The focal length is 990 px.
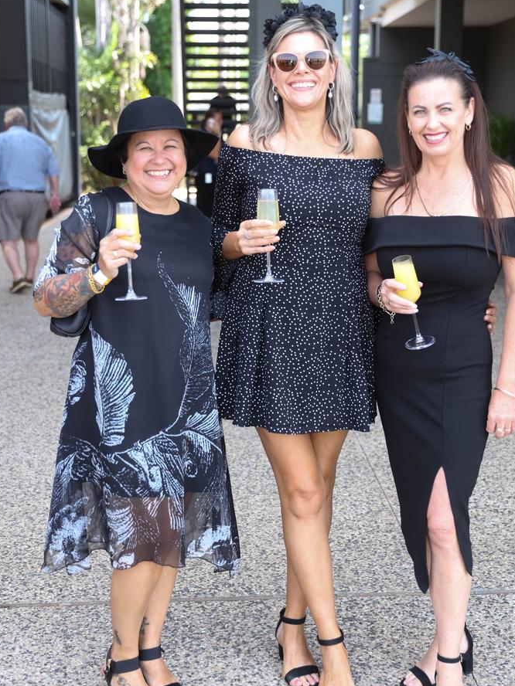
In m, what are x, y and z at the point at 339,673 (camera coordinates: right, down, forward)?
(0.27, 1.07, 3.17)

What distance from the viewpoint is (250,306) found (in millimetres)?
3139

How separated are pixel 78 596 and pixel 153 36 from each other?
35.9 metres

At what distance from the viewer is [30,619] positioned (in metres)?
3.72

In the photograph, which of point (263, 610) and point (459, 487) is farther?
point (263, 610)

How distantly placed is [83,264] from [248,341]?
0.57 metres

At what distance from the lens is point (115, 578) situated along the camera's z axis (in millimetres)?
3074

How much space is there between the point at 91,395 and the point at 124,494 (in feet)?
1.04

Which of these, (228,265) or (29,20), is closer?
(228,265)

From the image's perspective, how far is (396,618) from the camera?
3697 mm

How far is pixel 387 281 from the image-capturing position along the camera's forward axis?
2908mm

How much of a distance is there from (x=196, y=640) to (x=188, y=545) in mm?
543

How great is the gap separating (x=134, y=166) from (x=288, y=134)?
512mm

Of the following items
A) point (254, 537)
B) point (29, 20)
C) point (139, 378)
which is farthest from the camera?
point (29, 20)

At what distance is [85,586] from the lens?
13.1 ft

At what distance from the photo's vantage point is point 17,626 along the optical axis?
12.0 feet

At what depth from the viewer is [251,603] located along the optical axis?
384cm

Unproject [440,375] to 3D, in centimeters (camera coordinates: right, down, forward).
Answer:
(56, 10, 303)

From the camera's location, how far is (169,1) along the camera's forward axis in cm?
3901

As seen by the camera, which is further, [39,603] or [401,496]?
[39,603]

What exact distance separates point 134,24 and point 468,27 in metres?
9.70

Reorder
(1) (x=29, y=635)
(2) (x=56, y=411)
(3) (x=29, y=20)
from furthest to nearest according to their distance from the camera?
(3) (x=29, y=20) → (2) (x=56, y=411) → (1) (x=29, y=635)

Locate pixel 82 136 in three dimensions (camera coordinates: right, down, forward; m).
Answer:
(-5.17, -6.10, 29.26)
